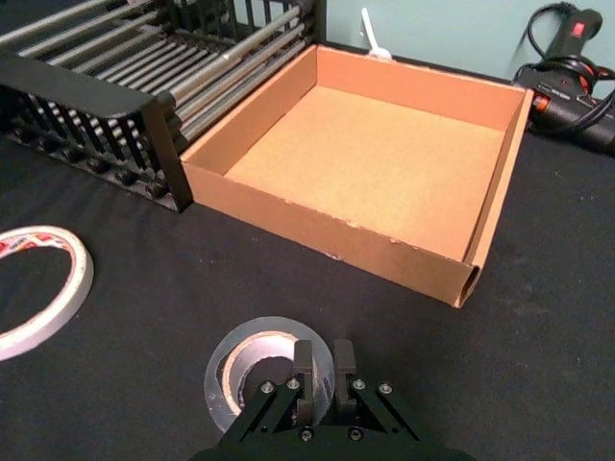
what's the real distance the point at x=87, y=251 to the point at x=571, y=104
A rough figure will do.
approximately 15 inches
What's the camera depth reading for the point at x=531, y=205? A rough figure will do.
approximately 11 inches
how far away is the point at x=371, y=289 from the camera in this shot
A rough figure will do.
approximately 9 inches
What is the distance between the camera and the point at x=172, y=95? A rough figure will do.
approximately 9 inches
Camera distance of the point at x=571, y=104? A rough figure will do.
approximately 12 inches
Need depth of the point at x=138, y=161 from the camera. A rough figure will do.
approximately 11 inches
